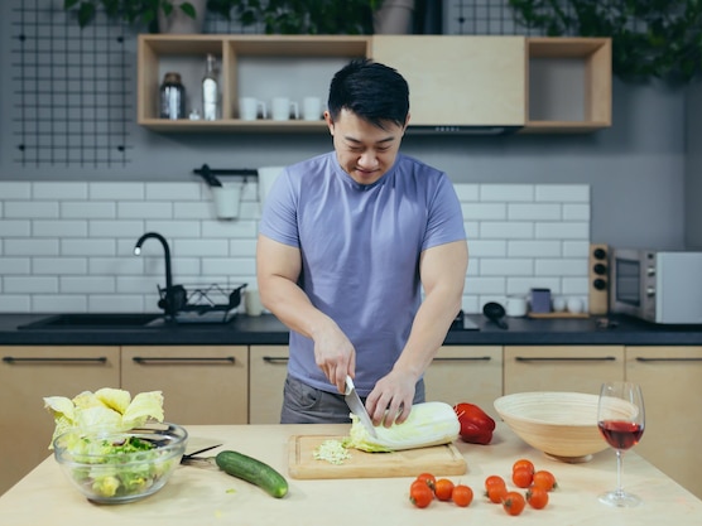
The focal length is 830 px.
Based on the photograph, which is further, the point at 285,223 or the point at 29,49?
the point at 29,49

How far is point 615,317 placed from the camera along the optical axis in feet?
12.7

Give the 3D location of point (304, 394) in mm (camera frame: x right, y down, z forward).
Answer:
(-130, 369, 2340)

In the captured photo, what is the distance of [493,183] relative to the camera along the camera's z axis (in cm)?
405

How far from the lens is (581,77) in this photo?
405 cm

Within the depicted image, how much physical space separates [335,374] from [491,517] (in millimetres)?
508

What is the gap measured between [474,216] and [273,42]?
125 cm

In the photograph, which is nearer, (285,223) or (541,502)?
(541,502)

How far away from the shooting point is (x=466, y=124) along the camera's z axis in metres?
3.66

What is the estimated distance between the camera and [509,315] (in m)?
3.91

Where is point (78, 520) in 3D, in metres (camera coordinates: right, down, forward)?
(-0.47, 0.44, 1.43)

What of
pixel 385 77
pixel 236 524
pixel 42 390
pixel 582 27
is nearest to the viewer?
pixel 236 524

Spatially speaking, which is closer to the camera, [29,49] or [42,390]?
[42,390]

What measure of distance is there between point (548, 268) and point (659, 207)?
2.10 feet

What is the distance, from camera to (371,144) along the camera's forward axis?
202 cm

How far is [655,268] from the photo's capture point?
3467 millimetres

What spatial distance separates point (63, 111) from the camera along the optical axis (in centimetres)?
399

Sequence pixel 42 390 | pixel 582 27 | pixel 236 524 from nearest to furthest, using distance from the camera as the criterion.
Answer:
pixel 236 524 → pixel 42 390 → pixel 582 27

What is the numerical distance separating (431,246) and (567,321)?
174 centimetres

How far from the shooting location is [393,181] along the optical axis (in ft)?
7.49

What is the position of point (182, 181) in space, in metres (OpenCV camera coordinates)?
(-0.81, -0.40, 4.02)

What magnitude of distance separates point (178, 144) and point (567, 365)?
2.08 metres

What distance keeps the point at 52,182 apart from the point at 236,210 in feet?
2.95
